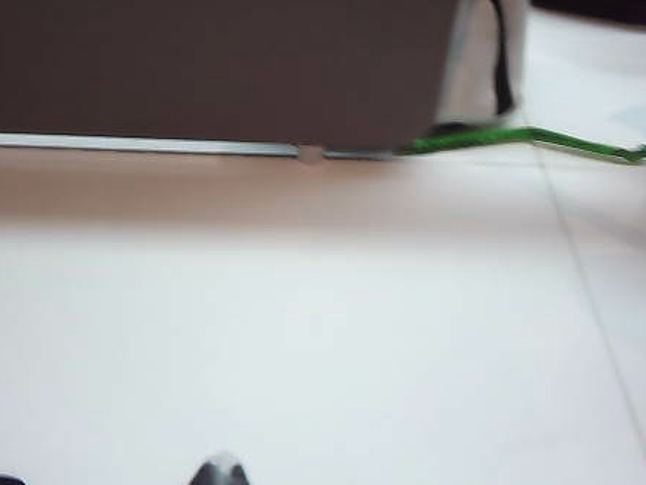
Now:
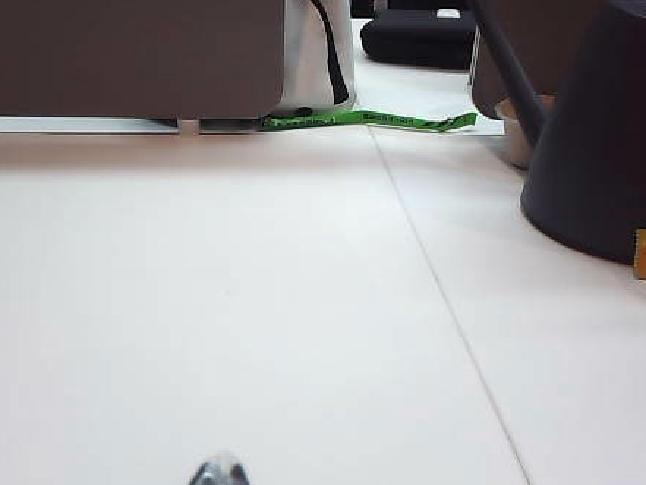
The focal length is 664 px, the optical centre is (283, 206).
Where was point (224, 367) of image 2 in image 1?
out of view
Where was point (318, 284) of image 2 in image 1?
out of view
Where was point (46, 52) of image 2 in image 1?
[142, 70]
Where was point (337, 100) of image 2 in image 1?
[499, 110]
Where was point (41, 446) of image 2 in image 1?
out of view
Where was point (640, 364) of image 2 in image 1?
out of view
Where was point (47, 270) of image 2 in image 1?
[168, 452]
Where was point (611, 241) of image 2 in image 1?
out of view
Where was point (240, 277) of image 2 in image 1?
out of view
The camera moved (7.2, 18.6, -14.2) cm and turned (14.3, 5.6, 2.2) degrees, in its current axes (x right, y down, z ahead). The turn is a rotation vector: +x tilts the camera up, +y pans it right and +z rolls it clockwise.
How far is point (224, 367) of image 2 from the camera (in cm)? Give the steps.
Match in image 1: out of view, so can't triangulate
Depth by eye ≈ 37.7 cm
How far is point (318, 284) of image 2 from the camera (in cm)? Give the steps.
Match in image 1: out of view, so can't triangulate
Depth by eye ≈ 45.7 cm
